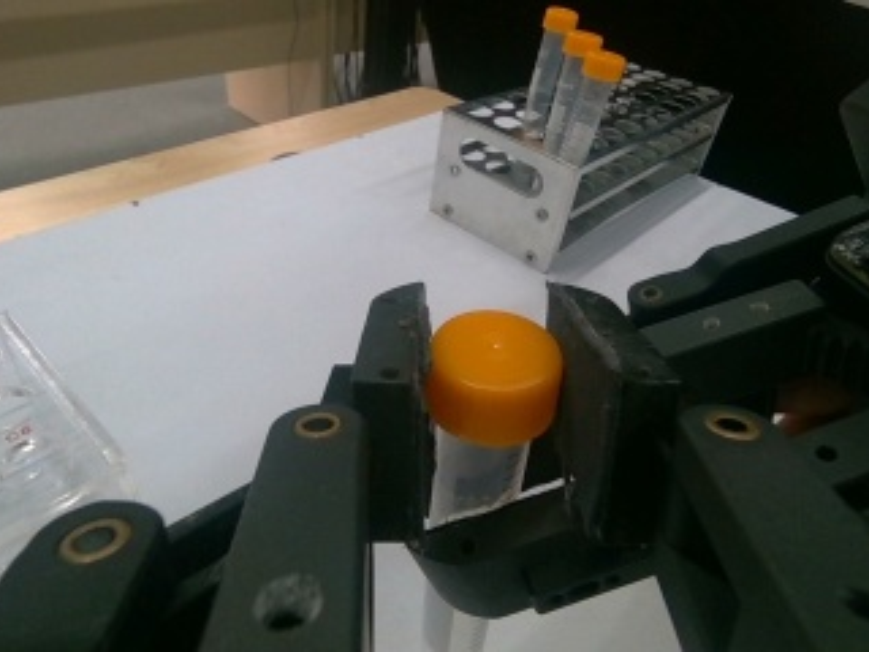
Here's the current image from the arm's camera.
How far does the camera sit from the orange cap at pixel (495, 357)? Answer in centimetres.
9.6 centimetres
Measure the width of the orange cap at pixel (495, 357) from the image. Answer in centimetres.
2.0 centimetres
